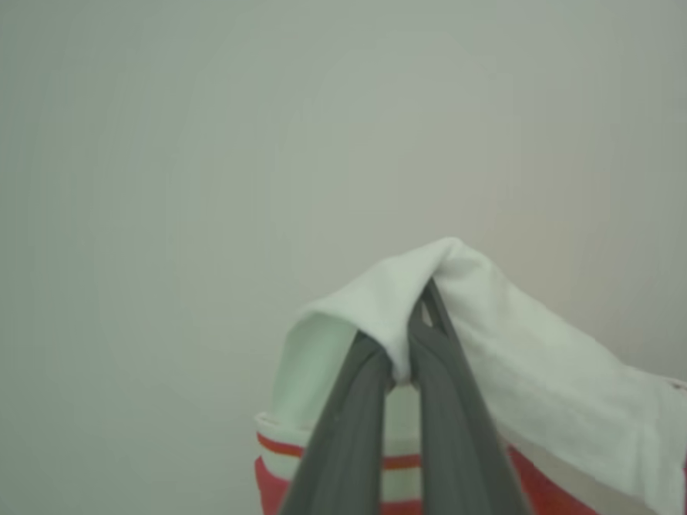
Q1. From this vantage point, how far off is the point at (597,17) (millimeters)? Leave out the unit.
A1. 316

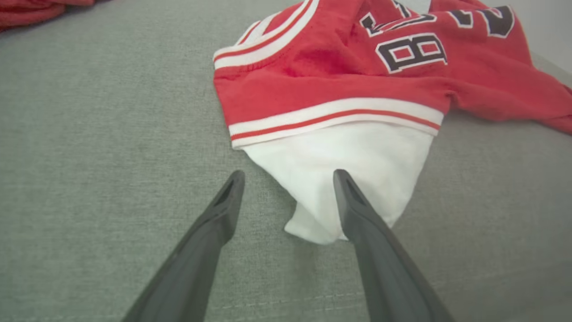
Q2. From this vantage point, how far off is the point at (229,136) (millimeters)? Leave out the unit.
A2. 151

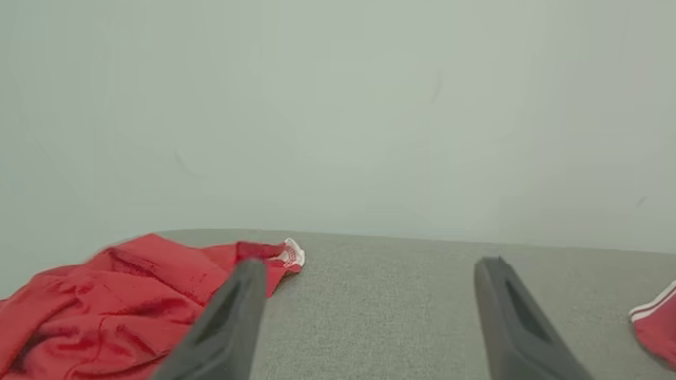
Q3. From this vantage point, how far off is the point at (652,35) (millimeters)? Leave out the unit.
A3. 582

